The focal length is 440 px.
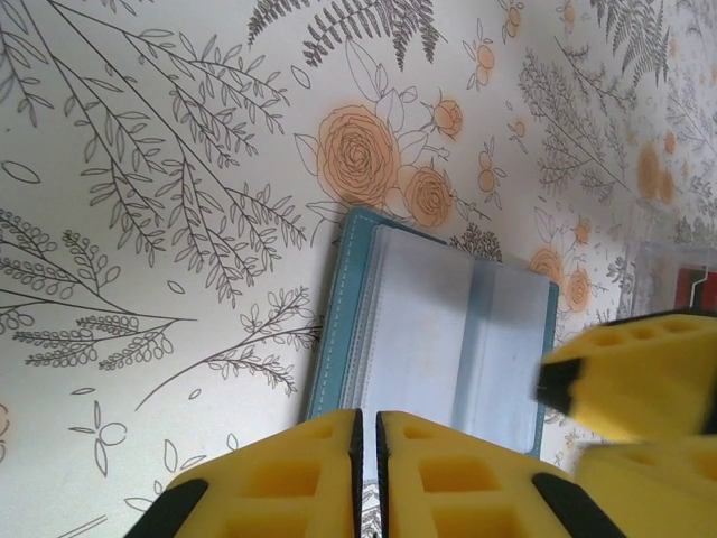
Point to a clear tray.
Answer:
(673,252)

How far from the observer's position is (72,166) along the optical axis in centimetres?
11.4

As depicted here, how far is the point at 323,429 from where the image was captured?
0.262 feet

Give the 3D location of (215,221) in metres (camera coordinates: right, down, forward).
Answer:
(-0.046, -0.015, 0.138)

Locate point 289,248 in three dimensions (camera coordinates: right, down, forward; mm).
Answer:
(-26, -8, 154)

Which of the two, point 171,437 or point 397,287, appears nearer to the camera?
point 171,437

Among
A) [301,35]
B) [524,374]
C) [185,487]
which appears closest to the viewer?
[185,487]

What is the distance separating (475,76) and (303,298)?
0.464 feet

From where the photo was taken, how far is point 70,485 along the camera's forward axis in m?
0.116

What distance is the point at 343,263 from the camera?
158 millimetres

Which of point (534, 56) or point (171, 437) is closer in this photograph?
point (171, 437)

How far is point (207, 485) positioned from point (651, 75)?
42.3 cm

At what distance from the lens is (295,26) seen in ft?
0.500

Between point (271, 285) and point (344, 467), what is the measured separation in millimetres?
92

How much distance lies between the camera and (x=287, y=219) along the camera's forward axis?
0.502ft

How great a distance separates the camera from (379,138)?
0.580 feet

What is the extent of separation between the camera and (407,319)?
0.174m

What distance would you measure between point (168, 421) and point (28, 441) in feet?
0.111
